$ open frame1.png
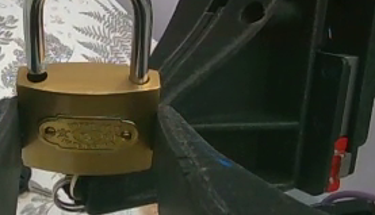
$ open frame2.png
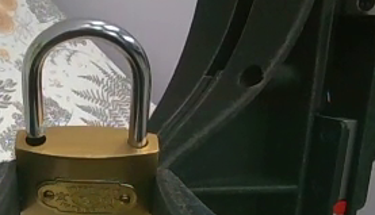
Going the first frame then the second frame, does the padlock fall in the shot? Yes
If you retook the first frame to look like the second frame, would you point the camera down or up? Up
